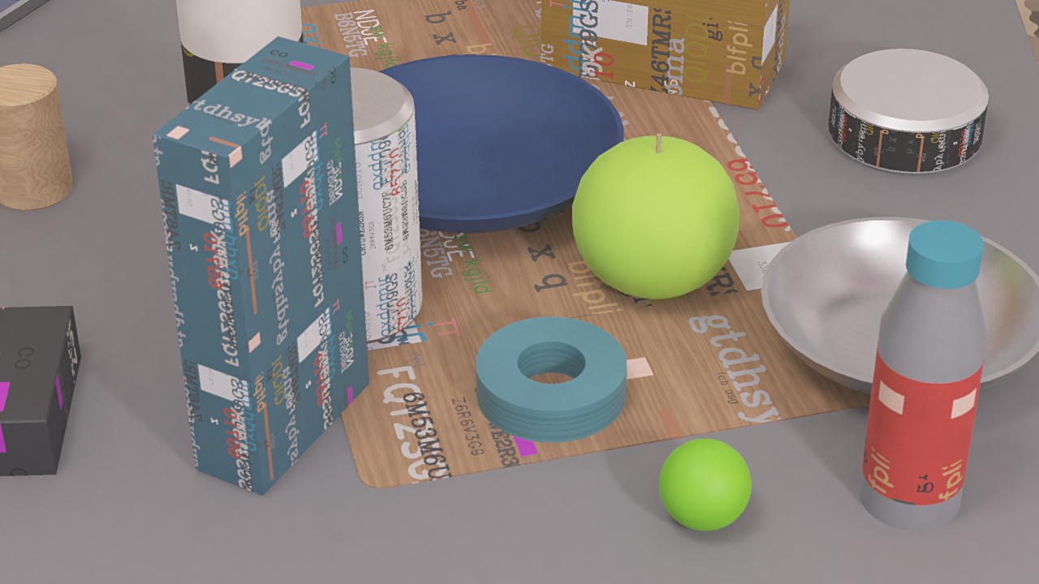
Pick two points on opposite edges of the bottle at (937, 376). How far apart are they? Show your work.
Real span ≈ 4.4 cm
Endpoints: (875, 368), (980, 382)
Span in the image = √((980 − 875)² + (382 − 368)²) = 106 px
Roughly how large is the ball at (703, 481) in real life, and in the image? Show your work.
Real span ≈ 3.9 cm
Endpoints: (684, 443), (725, 525)
Span in the image = √((725 − 684)² + (525 − 443)²) = 92 px
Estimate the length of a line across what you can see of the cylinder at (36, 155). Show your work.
Real span ≈ 7.6 cm
Endpoints: (36, 65), (36, 208)
Span in the image = 208 − 65 = 143 px
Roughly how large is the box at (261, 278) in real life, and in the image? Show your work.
Real span ≈ 19.1 cm
Endpoints: (248, 59), (274, 483)
Span in the image = √((274 − 248)² + (483 − 59)²) = 425 px
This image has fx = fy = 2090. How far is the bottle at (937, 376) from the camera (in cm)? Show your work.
Depth = focal length × real span ÷ span in the image = 2090 × 4.4 ÷ 106 = 86.8 cm
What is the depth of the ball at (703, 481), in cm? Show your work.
Depth = focal length × real span ÷ span in the image = 2090 × 3.9 ÷ 92 = 88.6 cm
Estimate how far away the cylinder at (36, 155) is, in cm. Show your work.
Depth = focal length × real span ÷ span in the image = 2090 × 7.6 ÷ 143 = 111.1 cm
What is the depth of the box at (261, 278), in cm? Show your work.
Depth = focal length × real span ÷ span in the image = 2090 × 19.1 ÷ 425 = 93.9 cm
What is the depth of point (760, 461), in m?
0.95
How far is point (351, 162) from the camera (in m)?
0.91
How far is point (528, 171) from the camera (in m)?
1.13
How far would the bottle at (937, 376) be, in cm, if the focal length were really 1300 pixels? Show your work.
Depth = focal length × real span ÷ span in the image = 1300 × 4.4 ÷ 106 = 54.0 cm
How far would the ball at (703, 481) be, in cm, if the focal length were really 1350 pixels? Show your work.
Depth = focal length × real span ÷ span in the image = 1350 × 3.9 ÷ 92 = 57.2 cm
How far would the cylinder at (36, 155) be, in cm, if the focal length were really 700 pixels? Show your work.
Depth = focal length × real span ÷ span in the image = 700 × 7.6 ÷ 143 = 37.2 cm
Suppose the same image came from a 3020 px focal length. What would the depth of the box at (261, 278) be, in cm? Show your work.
Depth = focal length × real span ÷ span in the image = 3020 × 19.1 ÷ 425 = 135.7 cm
